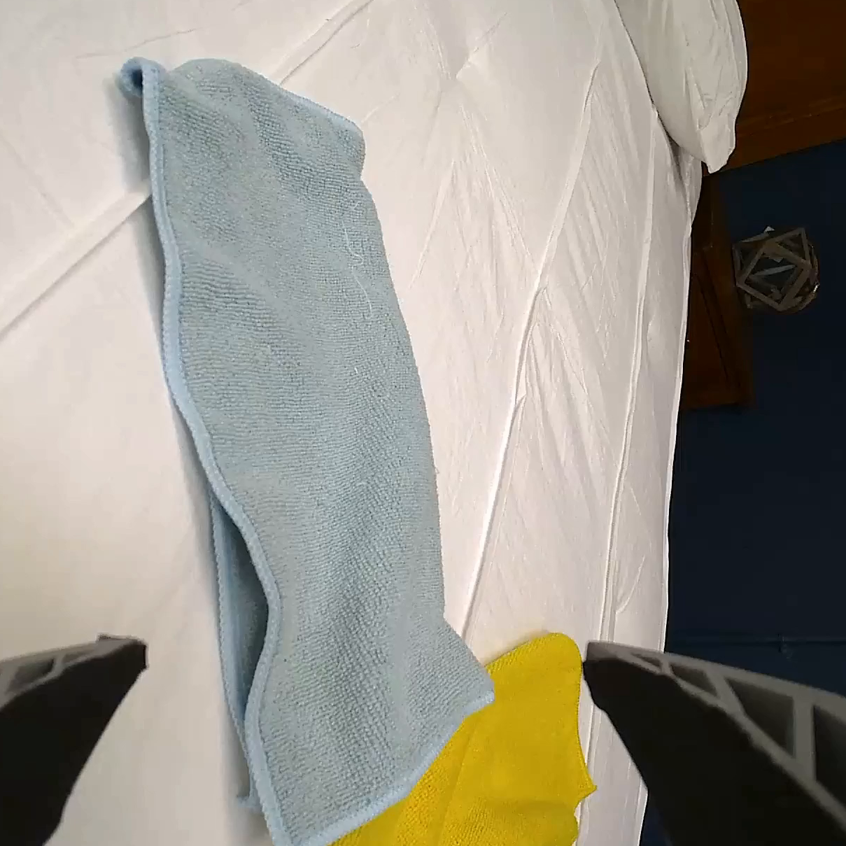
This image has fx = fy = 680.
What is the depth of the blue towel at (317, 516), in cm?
24.1
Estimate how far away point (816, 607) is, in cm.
132.9
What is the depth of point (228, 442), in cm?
22.2
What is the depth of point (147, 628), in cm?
18.4
